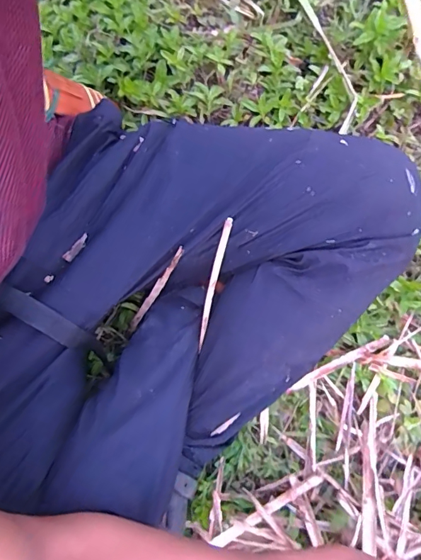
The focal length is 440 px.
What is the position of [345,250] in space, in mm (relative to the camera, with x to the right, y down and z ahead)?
(123, -27, 395)

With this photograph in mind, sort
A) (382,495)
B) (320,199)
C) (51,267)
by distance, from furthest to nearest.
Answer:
(382,495), (51,267), (320,199)

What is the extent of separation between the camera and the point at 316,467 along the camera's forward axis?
524mm

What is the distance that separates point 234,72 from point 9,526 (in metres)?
0.595

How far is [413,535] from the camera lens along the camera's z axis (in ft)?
1.699

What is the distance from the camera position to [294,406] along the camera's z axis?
568mm

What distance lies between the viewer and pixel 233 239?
1.438 feet

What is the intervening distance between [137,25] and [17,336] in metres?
0.468

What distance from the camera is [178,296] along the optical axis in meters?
0.505

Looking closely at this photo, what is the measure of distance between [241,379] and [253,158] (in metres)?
0.227

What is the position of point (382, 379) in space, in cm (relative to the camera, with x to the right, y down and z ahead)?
(21.8, 12.6, 55.2)

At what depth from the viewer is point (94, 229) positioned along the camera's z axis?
1.503ft

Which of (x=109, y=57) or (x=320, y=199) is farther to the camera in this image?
(x=109, y=57)

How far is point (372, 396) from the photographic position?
1.809ft

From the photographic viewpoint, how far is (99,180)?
464 millimetres

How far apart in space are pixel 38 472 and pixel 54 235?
22.8 centimetres

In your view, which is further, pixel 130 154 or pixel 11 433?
pixel 130 154

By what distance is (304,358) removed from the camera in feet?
1.493

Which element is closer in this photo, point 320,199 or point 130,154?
point 320,199

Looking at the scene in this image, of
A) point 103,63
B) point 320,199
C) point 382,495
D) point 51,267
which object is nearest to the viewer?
point 320,199

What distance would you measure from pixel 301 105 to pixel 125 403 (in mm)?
450

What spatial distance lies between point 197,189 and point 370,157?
0.554 ft

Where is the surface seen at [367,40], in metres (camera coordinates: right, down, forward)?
(0.210, -0.321, 0.582)
